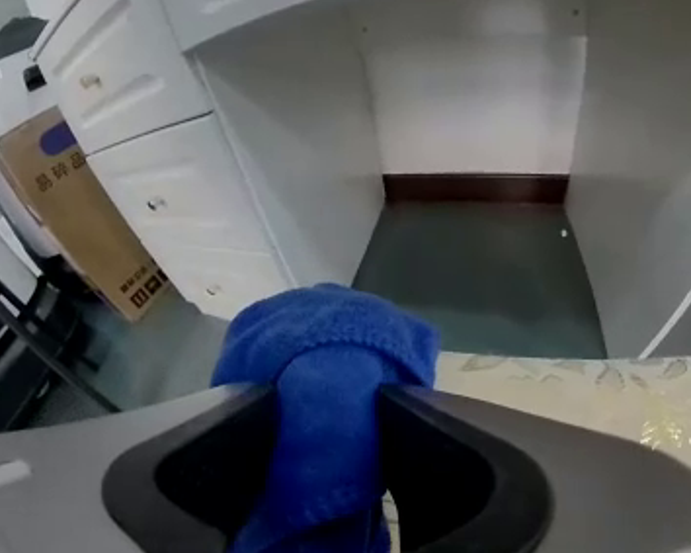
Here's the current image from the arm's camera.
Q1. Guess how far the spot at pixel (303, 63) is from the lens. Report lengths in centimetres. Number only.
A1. 43.5

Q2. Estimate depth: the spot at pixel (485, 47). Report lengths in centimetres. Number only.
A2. 57.1

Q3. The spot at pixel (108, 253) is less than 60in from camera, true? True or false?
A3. true

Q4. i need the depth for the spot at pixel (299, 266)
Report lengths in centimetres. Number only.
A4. 52.4

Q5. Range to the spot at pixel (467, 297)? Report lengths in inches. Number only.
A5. 27.3

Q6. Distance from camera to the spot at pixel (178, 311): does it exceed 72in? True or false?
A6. false

